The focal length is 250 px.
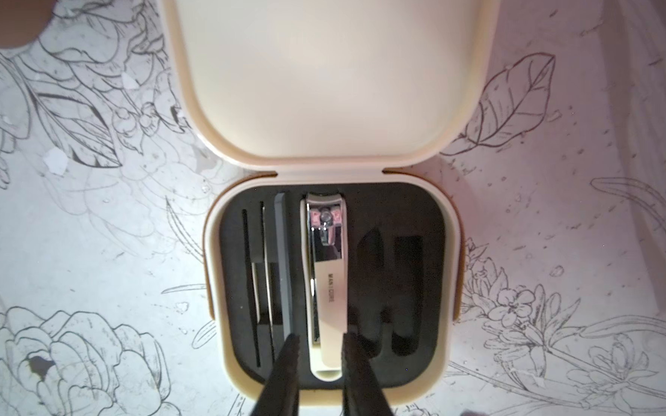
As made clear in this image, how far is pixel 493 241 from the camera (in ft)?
0.417

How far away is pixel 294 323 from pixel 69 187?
12.4cm

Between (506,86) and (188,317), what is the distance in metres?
0.185

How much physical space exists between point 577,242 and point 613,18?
0.090 m

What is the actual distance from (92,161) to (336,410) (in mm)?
177

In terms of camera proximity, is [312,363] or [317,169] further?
[312,363]

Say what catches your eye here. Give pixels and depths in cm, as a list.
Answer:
- clipper (323,272): 10.8 cm

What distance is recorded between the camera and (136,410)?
0.145 metres

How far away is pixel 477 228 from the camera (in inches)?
4.94

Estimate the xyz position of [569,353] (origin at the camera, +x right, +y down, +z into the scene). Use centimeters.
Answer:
(12.6, 7.3, 14.3)

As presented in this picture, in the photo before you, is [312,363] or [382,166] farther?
[312,363]

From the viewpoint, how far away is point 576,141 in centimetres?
11.7

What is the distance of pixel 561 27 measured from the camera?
10.7cm

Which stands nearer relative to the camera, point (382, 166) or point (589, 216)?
point (382, 166)

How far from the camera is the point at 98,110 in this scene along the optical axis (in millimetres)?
109

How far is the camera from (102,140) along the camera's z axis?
4.39 inches

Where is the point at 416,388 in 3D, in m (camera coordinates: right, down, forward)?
(0.041, 0.082, 0.127)

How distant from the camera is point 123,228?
121 millimetres
